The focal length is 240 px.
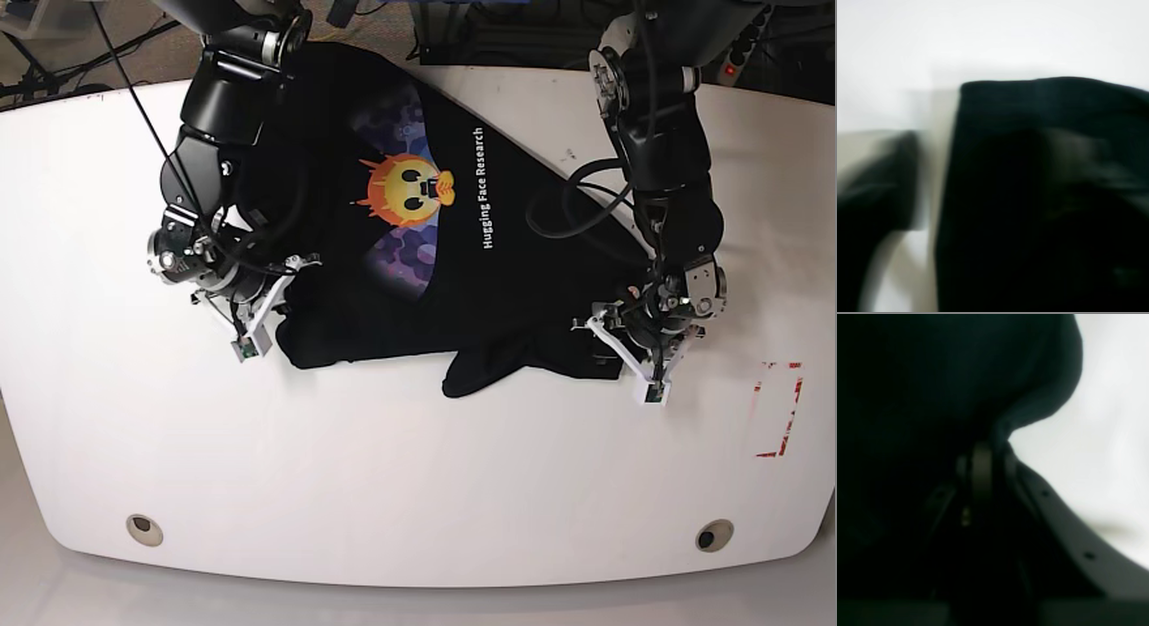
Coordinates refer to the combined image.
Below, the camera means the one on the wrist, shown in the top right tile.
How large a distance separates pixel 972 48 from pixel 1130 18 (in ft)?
0.335

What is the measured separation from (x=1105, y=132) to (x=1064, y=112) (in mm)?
26

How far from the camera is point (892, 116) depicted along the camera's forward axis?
0.132m

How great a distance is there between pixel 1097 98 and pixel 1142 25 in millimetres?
66

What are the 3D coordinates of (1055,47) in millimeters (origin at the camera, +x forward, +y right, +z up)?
(144, 38, 66)

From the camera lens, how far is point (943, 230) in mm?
115

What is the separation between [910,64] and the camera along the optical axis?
0.446 feet

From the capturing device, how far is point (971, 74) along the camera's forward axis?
0.138 meters

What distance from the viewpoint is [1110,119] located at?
0.132m

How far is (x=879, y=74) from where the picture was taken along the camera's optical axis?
0.134m

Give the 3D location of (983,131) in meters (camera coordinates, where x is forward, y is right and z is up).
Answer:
(0.121, -0.005, 0.013)

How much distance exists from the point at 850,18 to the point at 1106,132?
161mm

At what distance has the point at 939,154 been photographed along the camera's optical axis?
0.392 ft

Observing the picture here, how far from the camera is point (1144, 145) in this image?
13.1cm
